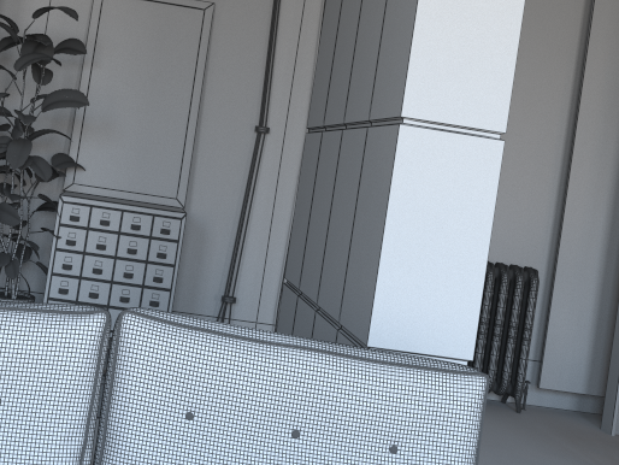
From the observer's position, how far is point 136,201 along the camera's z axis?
23.3 ft

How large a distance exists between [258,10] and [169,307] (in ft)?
7.07

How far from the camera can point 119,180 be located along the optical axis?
7074 mm

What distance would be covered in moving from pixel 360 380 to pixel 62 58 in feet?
15.9

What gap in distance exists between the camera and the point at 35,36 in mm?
6234

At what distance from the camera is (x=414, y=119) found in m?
3.81

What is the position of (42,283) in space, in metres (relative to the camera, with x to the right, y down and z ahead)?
(-1.80, 0.35, 7.17)

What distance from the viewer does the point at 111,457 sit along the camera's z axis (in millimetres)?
2731

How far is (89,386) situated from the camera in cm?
272

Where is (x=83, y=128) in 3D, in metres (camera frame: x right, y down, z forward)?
(-1.51, -0.69, 7.03)

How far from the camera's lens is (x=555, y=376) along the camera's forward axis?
7643mm

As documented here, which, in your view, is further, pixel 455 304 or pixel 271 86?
pixel 271 86

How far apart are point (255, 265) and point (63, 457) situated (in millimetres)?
4749

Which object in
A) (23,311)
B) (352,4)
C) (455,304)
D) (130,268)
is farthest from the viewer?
(130,268)

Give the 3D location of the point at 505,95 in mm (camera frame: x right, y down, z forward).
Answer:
(699, -491, 3849)

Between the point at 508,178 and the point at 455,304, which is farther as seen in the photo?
the point at 508,178

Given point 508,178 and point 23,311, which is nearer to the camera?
point 23,311

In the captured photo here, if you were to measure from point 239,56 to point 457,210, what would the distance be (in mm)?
3746

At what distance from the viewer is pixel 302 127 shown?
739 cm

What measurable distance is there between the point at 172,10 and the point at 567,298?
3.38 metres

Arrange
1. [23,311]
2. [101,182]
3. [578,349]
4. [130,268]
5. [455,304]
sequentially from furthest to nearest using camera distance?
[578,349] → [101,182] → [130,268] → [455,304] → [23,311]

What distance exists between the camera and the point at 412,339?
12.7 feet

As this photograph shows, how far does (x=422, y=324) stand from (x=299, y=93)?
376 centimetres
